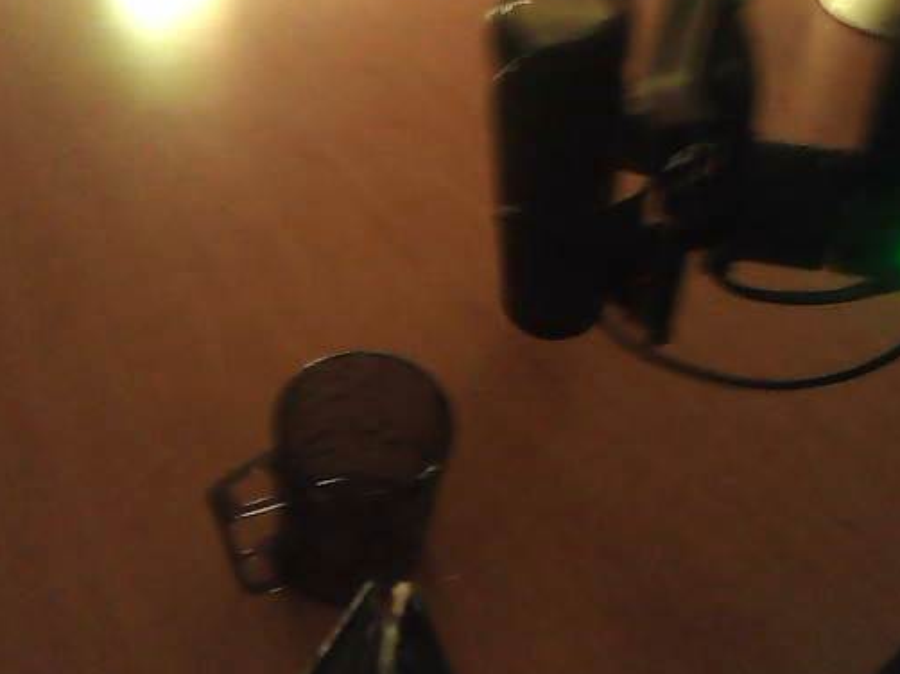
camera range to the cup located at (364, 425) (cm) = 38.7
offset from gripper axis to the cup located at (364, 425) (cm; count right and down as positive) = [-4.1, 16.5]
